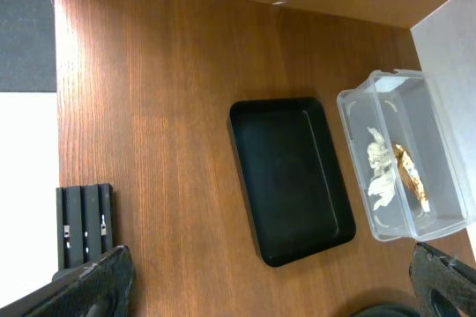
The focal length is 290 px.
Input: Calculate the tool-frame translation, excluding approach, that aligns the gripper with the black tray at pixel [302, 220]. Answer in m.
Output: right 0.049 / down 0.255
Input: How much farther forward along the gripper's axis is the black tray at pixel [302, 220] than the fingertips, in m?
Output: 0.343
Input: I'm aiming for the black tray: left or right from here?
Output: right
